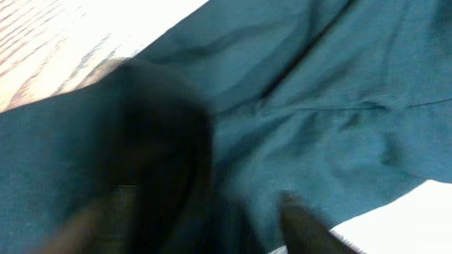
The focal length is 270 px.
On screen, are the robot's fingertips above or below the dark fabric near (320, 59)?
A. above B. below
B
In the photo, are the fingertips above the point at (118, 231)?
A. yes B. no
A
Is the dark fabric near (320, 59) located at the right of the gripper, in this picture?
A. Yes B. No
A
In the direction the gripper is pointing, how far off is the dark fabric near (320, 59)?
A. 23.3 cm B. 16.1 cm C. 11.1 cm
C
